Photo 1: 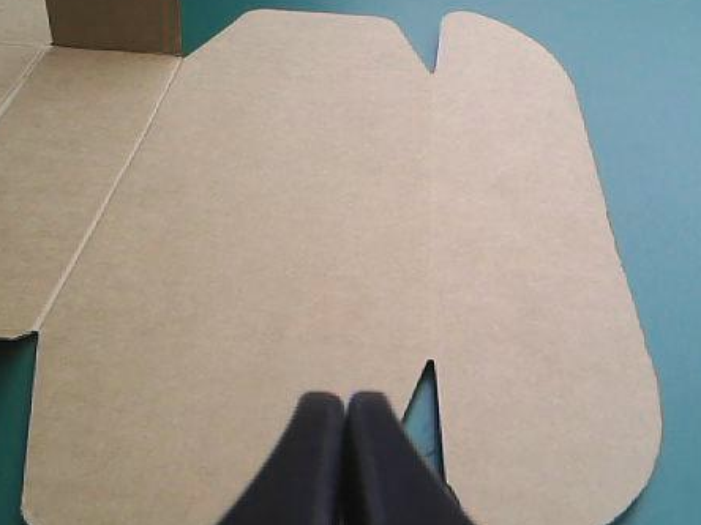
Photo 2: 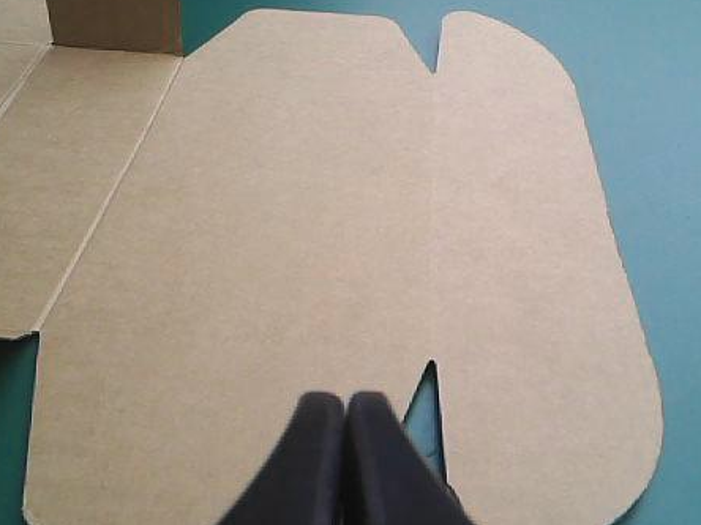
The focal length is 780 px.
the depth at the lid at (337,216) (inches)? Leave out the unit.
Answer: 16.7
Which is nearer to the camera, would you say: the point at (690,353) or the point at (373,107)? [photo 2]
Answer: point at (690,353)
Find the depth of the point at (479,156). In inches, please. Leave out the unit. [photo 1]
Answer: 18.6
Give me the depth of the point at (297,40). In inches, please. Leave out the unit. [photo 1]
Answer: 22.6
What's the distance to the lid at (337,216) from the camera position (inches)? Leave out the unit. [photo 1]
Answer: 16.7
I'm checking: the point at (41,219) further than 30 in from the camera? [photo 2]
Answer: no
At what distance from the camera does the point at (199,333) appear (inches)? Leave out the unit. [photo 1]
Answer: 14.0
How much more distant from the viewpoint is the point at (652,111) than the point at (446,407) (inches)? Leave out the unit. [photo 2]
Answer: 7.6
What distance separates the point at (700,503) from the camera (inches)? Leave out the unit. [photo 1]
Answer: 12.2
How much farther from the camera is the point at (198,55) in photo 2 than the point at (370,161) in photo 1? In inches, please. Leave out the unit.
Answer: 3.2
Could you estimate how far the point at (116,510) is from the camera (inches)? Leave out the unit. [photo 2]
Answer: 11.4
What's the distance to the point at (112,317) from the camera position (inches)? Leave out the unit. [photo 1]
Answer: 14.1
